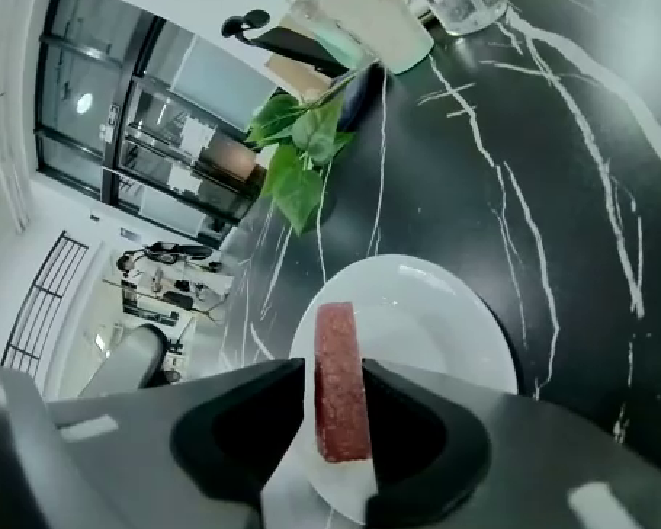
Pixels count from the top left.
which is nearer, point [237, 163] or point [449, 144]
point [449, 144]
How far away from the viewer does point [374, 135] sit?
about 0.210m
How far is point [374, 135] located from point [406, 76]?
about 0.093m
Report the depth value at point [347, 271].
about 0.159m
Distance between point [153, 227] and point [237, 163] please
about 2.483m
Who's closer to the camera, point [363, 250] or point [153, 227]?
point [363, 250]
Need depth of point [406, 76] from the camera.
about 0.199m
